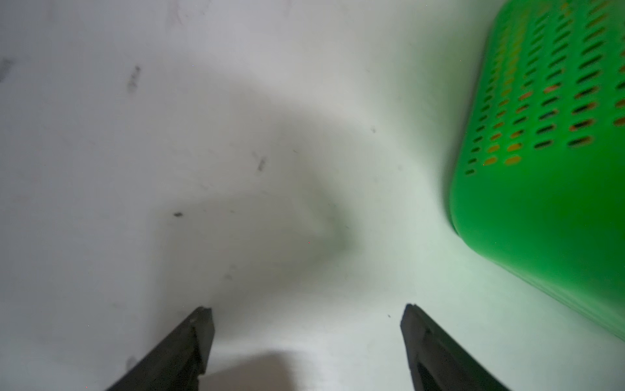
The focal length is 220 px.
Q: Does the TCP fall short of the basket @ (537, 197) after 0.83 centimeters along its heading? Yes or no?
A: yes
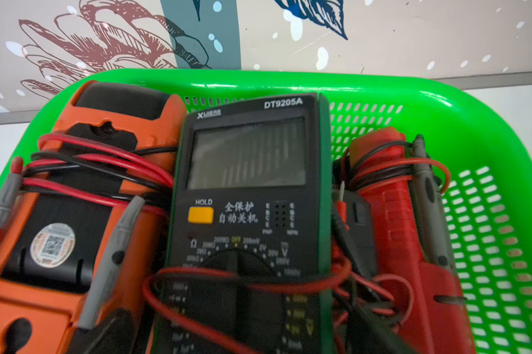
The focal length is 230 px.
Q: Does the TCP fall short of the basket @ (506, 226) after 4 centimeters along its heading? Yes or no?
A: yes
